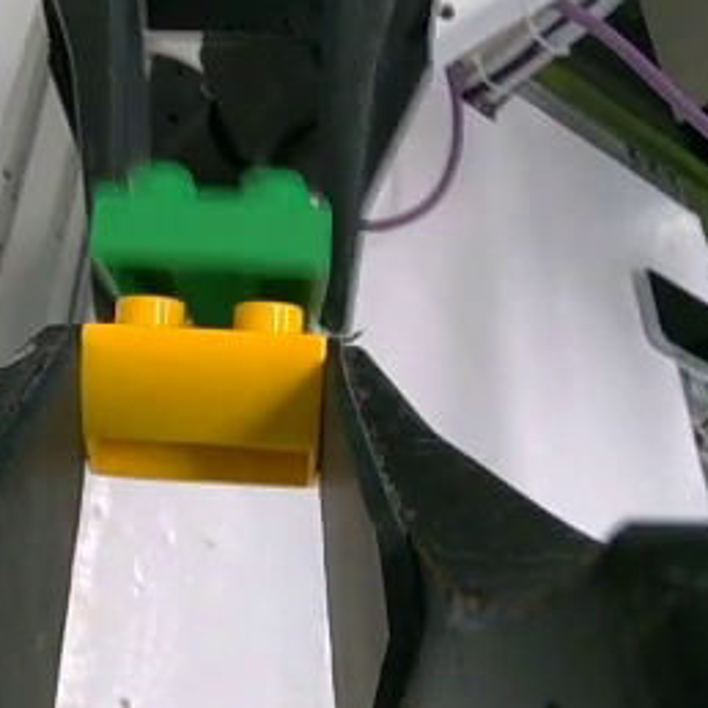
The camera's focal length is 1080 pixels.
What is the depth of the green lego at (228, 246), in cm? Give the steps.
Physical span ≈ 3.2 cm
Edges: (90, 238), (329, 253)
Span in pixels = √((329 − 90)² + (253 − 238)²) = 239 px
Distance = focal length × physical span ÷ span in pixels = 1080 × 3.2 ÷ 239 = 14.5 cm
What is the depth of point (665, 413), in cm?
81.2
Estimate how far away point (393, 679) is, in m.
0.069
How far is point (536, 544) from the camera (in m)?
0.078
